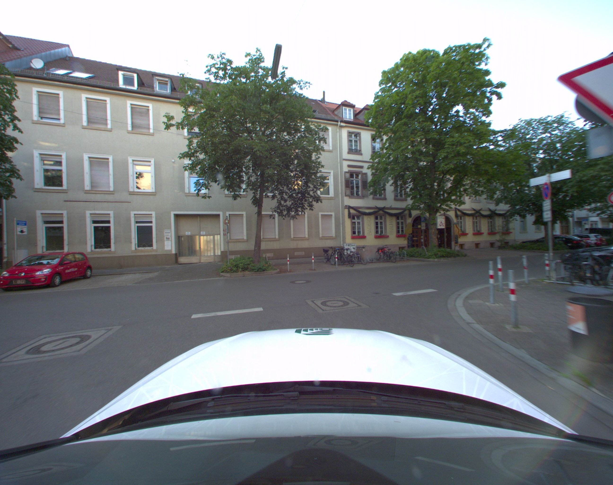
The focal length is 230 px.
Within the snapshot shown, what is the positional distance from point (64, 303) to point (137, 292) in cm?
173

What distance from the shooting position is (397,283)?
7856mm

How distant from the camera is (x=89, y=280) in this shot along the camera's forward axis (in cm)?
1152

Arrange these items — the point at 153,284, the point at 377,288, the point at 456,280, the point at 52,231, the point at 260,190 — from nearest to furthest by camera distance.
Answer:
the point at 377,288
the point at 456,280
the point at 153,284
the point at 260,190
the point at 52,231

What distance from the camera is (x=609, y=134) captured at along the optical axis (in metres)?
2.40

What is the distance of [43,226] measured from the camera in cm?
1431

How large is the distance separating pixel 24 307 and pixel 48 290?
4.34 meters

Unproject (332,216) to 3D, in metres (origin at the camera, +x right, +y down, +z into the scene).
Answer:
(1.95, -2.12, 20.30)

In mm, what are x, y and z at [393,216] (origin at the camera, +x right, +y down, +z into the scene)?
(8044, -2363, 22288)

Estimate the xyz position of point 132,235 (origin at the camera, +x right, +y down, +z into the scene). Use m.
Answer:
(-12.18, -0.37, 15.68)

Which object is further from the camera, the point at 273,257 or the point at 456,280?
the point at 273,257

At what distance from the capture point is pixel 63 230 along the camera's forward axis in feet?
57.7

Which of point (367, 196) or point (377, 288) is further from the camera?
point (367, 196)

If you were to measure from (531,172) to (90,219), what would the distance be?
33.8 metres

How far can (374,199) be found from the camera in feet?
71.0

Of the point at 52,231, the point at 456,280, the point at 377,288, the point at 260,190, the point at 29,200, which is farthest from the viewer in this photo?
the point at 52,231

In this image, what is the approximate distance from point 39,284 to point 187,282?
5.83 meters

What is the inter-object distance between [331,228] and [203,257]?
10678 millimetres

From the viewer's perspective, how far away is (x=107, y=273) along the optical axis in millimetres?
13683

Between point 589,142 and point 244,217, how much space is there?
17.5m

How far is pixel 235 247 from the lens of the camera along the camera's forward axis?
17.7m

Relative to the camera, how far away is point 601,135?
8.18ft

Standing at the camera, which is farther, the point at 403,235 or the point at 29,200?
the point at 403,235
